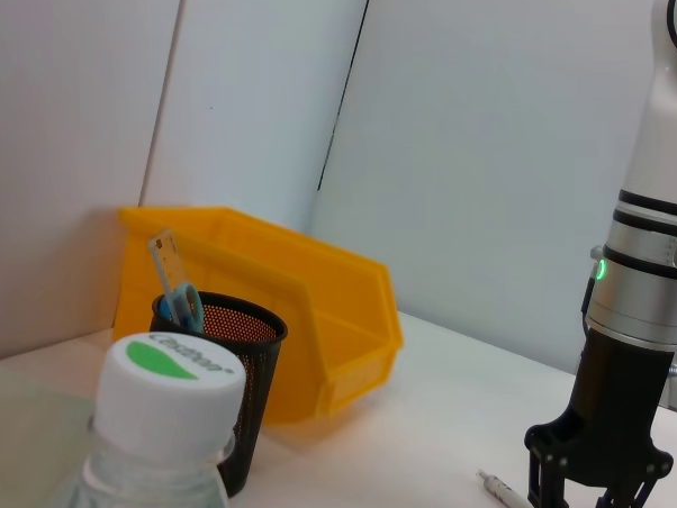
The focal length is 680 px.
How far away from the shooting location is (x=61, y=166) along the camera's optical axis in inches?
20.40

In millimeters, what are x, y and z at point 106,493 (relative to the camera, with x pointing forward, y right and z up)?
(157, -53, -55)

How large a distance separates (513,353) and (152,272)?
50.7 cm

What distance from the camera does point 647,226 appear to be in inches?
14.98

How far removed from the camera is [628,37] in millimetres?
819

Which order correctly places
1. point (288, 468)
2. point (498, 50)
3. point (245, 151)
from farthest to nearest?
1. point (498, 50)
2. point (245, 151)
3. point (288, 468)

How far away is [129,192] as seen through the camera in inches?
23.67

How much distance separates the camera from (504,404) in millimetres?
695

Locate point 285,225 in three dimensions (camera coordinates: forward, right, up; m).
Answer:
(0.933, -0.073, 0.039)

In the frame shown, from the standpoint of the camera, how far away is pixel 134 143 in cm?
58.6

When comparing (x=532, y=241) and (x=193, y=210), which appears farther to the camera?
(x=532, y=241)

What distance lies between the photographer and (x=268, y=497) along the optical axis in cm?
43.3

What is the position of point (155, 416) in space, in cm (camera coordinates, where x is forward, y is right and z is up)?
(14.7, -3.9, -3.5)

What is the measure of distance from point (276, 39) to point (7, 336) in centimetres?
41.4

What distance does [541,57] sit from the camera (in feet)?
2.822

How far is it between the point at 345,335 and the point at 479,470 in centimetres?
15.9

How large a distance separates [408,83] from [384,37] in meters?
0.072

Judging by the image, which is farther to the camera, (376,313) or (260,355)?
(376,313)

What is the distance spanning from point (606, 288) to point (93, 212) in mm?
398

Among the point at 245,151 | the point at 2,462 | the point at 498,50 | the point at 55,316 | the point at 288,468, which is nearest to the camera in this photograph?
the point at 2,462

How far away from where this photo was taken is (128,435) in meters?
0.149

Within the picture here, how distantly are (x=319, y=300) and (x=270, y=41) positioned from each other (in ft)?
0.984
